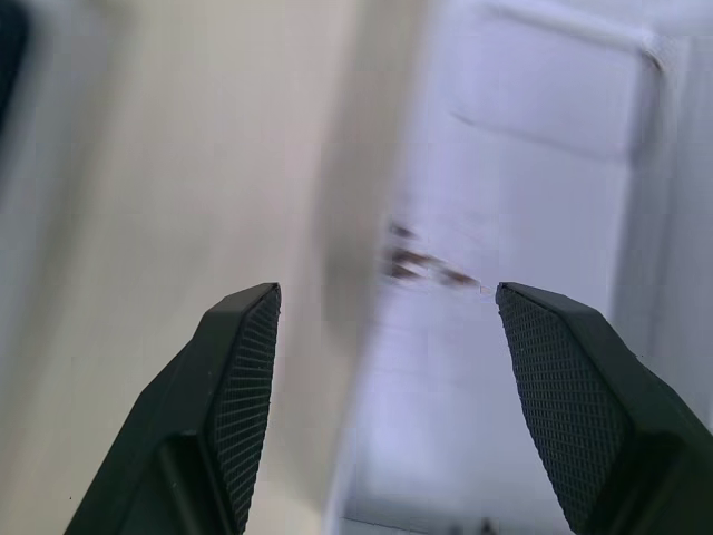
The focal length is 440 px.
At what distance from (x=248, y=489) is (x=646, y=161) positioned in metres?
0.159

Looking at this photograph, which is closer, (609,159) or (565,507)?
(565,507)

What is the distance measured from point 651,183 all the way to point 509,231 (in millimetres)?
54

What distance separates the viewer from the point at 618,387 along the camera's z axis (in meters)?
0.062

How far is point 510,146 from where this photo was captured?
0.148 m

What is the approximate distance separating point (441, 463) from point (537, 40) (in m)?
0.141

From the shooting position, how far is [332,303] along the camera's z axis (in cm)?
13.6

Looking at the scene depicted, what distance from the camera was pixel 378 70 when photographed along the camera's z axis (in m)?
0.146

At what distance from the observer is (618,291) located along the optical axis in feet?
0.467

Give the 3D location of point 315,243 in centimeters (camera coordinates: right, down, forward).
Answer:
(-1.1, -0.8, 13.9)

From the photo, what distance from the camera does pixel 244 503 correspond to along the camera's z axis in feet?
0.232

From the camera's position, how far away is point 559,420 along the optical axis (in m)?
0.074

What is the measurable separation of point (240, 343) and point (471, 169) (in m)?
0.104

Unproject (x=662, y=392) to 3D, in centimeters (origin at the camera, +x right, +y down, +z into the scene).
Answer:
(4.4, 1.8, 6.1)

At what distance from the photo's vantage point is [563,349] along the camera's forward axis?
0.073m

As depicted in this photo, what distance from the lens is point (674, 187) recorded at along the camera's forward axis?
15.0 cm

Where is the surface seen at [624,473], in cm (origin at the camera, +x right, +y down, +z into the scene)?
(3.7, 2.8, 5.9)

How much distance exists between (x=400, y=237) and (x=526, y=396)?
2.55 inches

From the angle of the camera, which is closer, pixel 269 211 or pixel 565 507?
pixel 565 507

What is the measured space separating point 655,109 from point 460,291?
0.096 metres

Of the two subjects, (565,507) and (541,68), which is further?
(541,68)
